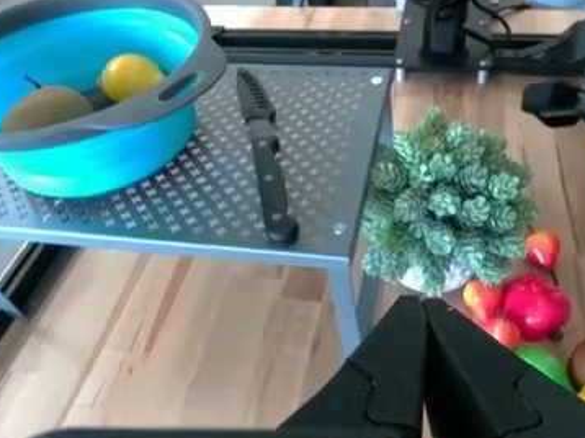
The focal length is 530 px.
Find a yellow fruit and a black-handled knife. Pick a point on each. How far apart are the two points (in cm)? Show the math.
Yellow fruit: at (129, 75), depth: about 40.8 cm
Black-handled knife: at (257, 108), depth: about 42.5 cm
Gap across the image: about 9.8 cm
Depth gap = 42.5 - 40.8 = 1.7 cm
Distance = sqrt(gap across the image^2 + depth gap^2) = sqrt(9.8^2 + 1.7^2) = 9.9 cm
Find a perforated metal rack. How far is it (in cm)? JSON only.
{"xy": [188, 214], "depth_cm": 35.8}
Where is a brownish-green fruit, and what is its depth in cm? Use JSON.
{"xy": [53, 105], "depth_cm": 36.6}
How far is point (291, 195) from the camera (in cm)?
36.5
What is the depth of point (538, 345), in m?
0.427
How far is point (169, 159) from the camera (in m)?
0.377
